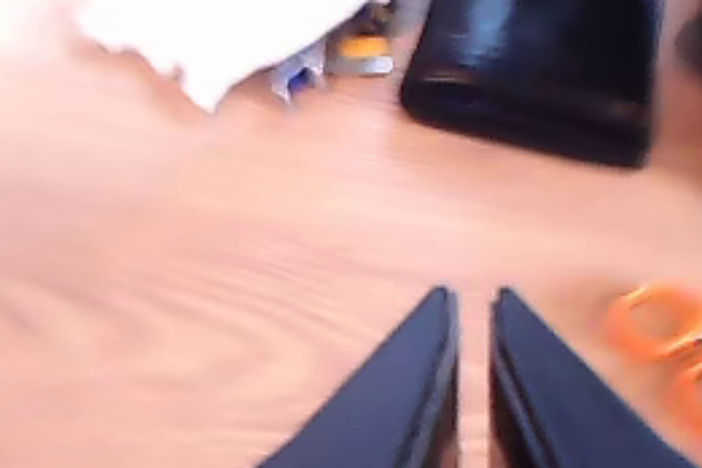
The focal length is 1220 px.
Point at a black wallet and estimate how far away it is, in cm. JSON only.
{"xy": [533, 55], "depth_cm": 45.6}
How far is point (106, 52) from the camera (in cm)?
46.1
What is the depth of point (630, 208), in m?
0.443
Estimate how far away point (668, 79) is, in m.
0.496
